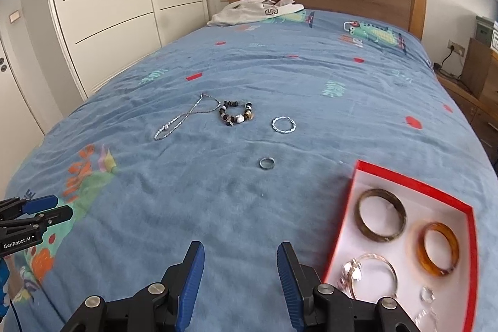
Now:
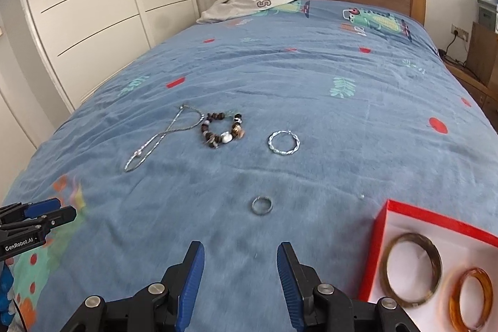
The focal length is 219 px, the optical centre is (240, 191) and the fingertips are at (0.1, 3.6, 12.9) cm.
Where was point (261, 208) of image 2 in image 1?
[266, 165]
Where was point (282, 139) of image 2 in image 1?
[282, 123]
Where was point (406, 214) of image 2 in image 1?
[374, 174]
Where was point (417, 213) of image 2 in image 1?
[384, 174]
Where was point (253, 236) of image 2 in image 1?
[260, 182]
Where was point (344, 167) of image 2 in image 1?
[328, 143]
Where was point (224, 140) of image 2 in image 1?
[238, 121]
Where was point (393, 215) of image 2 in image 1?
[363, 173]
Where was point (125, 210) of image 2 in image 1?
[156, 167]
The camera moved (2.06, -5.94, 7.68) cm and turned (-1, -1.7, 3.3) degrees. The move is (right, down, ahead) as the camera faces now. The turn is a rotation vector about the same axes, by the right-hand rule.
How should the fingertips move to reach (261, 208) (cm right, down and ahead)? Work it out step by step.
Same point in image 1: (266, 165)
Lens distortion: small
With the camera's turn undone = (266, 165) rotated by (1, 1.7, -3.3) degrees = (271, 159)
Disparity in y = 159 - 208 = -49 px
Pixels from centre = 159 - 191 = -32 px
Depth = (focal length · move down - pixels from centre · move ahead) / disparity = (219 · (-5.94) - (-32) · 7.68) / (-49) = (-1300.86 - (-245.76)) / (-49) = -1055.1 / (-49) = 21.5 cm
Right of the camera = (x - centre x) · depth / focal length = (261 - 240) · 21.5 / 219 = 2.1 cm
Down from the camera = (y - centre y) · depth / focal length = (208 - 191) · 21.5 / 219 = 1.7 cm
From the fingertips = (right, down, depth) - fingertips = (2.1, 1.7, 21.5) - (0.1, 3.6, 12.9) = (2.0, -1.9, 8.6) cm
Would the fingertips close on that exact spot? no
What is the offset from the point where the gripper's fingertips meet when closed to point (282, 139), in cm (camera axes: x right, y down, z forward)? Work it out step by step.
Same point in image 1: (282, 123)
Lens distortion: too large to triangulate
Depth by eye ≈ 27.1 cm
Right of the camera ≈ 5.4 cm
Down from the camera ≈ -6.6 cm
From the fingertips = (right, down, depth) - fingertips = (5.4, -6.6, 27.1) - (0.1, 3.6, 12.9) = (5.3, -10.2, 14.2) cm
Would the fingertips close on that exact spot? no
